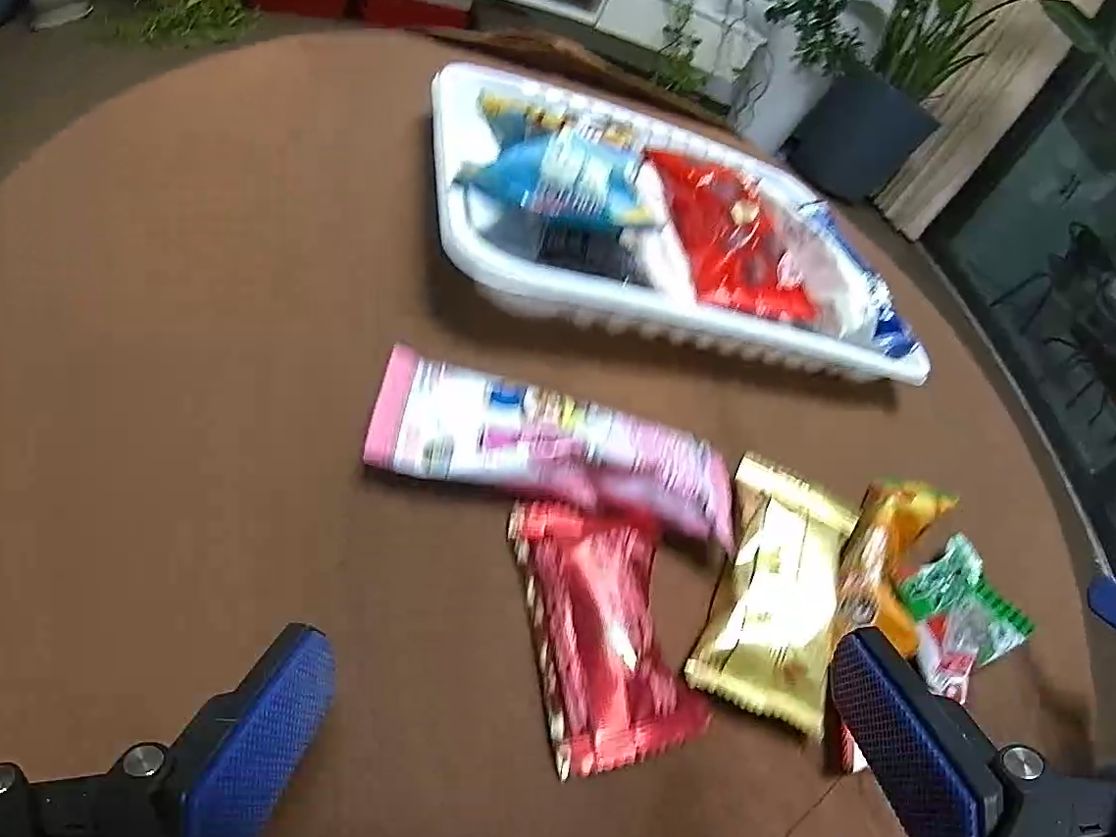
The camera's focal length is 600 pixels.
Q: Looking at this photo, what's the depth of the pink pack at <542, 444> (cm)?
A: Approx. 18.1 cm
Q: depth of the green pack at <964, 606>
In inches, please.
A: Approx. 9.0 in
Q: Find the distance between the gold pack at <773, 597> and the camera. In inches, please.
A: Approx. 7.3 in
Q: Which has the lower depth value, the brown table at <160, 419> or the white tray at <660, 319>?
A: The brown table
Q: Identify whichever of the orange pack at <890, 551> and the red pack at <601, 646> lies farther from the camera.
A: The orange pack
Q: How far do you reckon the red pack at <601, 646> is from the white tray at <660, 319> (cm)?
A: Approx. 13.4 cm
